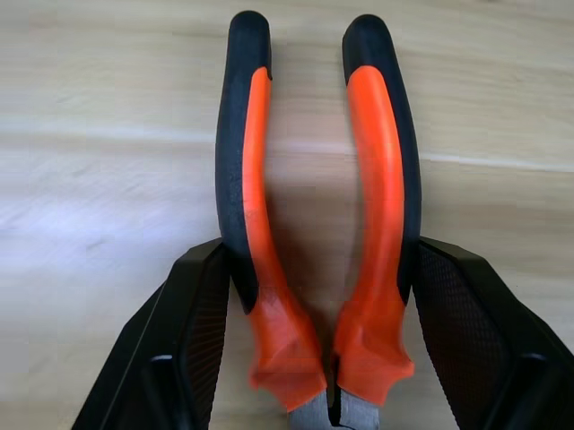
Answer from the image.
**How far is the point at x=39, y=166 from where the picture was taken? Roughly is fine.**
0.11 m.

**depth from camera for the point at x=256, y=91
Roughly is fine.**
0.09 m.

**What's the 3D distance the point at x=256, y=91 to the point at x=197, y=410? Roughly is fine.**
0.07 m.

**Is the point at x=197, y=410 nearer to the camera than the point at x=364, y=73, or the other way round?**
The point at x=197, y=410.

**Camera distance of the point at x=376, y=193? Roughly is fine.**
0.09 m.

